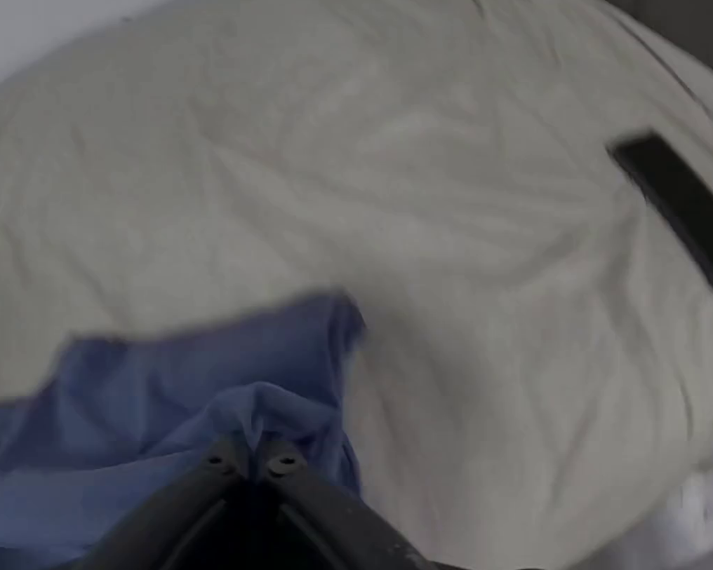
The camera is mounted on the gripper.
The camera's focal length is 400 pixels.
From the viewpoint of this photo, the spot at pixel (110,280) is 25.5cm away.
From the camera's viewpoint, the farther of the spot at pixel (16,279) and the spot at pixel (24,157) is the spot at pixel (24,157).
Comparing the spot at pixel (114,220) with the spot at pixel (432,461), the nearer to the camera is the spot at pixel (432,461).
